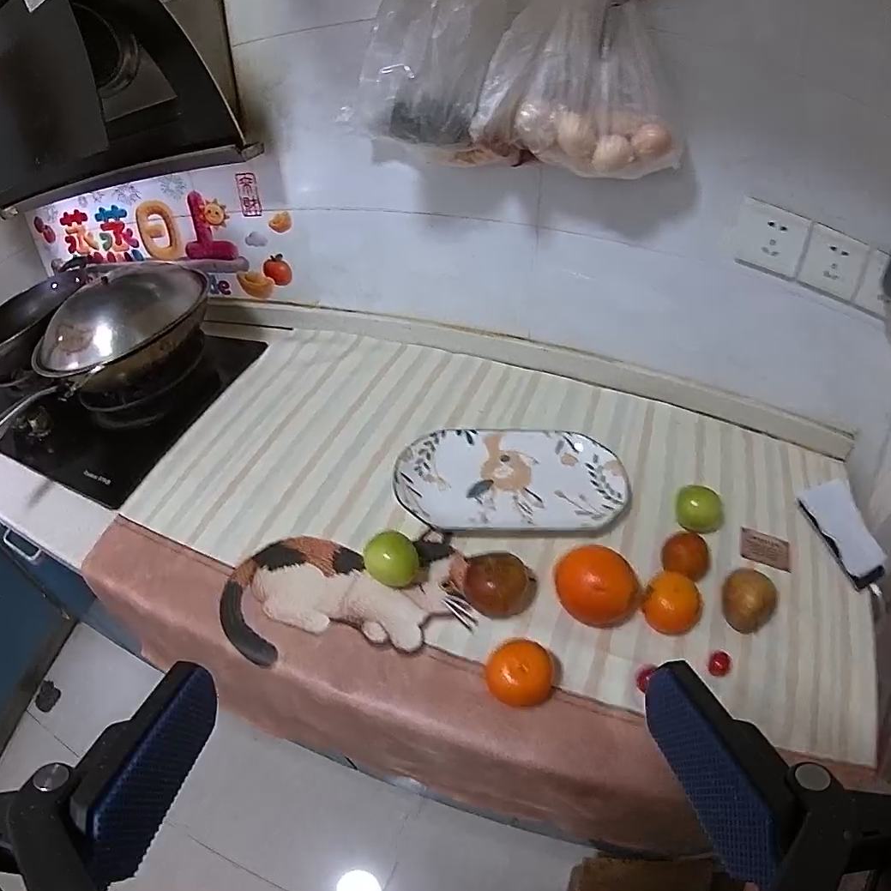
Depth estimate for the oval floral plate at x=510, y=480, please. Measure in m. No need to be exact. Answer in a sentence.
Along the camera's viewing axis, the oval floral plate at x=510, y=480 is 0.63 m out.

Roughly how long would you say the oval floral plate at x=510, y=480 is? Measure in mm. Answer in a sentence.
A ruler laid along the oval floral plate at x=510, y=480 would read about 283 mm.

